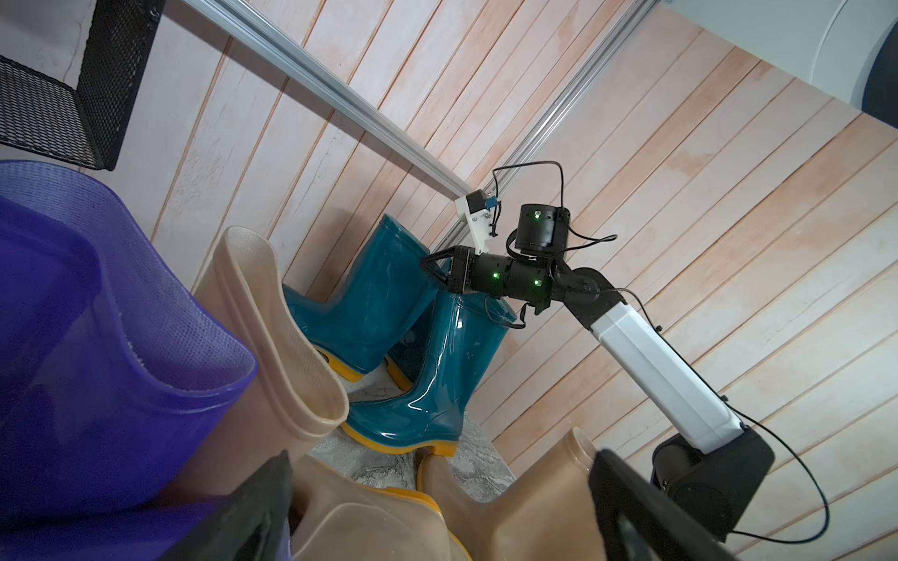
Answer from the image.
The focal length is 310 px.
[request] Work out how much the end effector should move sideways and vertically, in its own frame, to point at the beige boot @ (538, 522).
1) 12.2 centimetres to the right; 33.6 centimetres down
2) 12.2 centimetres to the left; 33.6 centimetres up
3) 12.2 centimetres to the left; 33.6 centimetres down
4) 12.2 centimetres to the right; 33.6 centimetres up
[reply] 1)
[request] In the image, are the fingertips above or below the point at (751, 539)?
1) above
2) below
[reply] 1)
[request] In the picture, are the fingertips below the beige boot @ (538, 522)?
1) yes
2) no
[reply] 2)
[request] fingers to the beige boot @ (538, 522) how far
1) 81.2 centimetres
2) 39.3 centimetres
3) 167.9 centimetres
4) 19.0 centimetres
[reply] 2)
